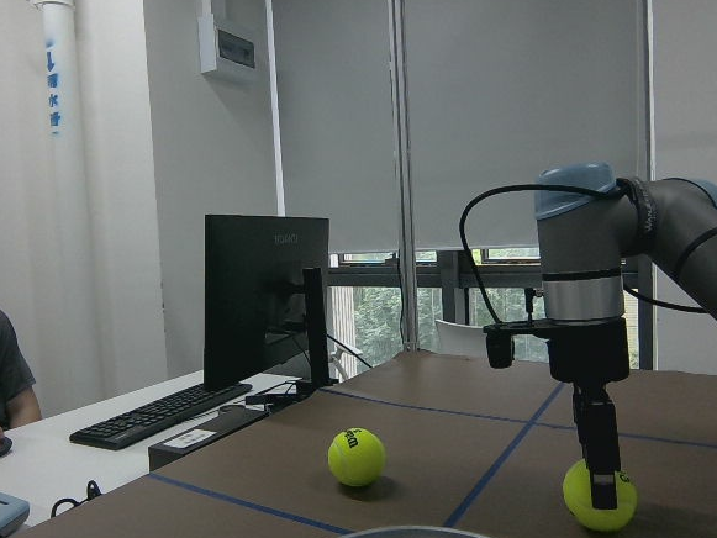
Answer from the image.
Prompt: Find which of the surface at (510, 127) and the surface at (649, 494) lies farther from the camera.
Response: The surface at (510, 127)

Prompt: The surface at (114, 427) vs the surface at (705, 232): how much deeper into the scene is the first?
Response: 0.67m

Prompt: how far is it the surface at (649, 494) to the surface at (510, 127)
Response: 1.97m

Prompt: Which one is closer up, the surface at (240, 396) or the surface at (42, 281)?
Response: The surface at (240, 396)

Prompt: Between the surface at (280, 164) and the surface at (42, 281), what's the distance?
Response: 1.22m

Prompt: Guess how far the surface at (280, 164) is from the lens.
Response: 2.91m

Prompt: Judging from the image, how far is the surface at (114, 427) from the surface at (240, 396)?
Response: 0.33m

